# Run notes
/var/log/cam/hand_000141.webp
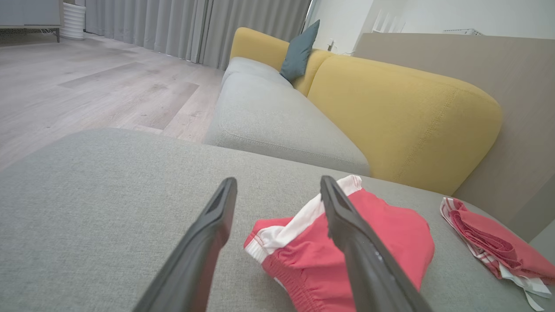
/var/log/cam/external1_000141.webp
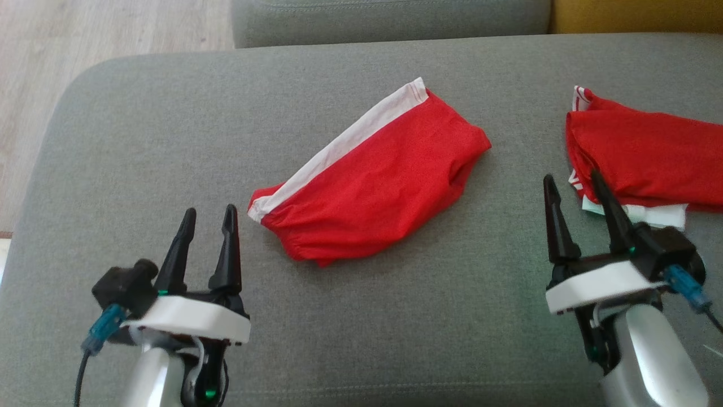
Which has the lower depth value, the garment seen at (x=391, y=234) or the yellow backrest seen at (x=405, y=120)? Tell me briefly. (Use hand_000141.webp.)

The garment, I think.

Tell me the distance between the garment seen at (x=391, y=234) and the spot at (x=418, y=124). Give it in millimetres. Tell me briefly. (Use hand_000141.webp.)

They're about 522 mm apart.

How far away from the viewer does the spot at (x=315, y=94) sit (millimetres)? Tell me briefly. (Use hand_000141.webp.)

Roughly 1495 mm from the viewpoint.

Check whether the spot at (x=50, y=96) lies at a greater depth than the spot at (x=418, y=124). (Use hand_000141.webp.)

yes

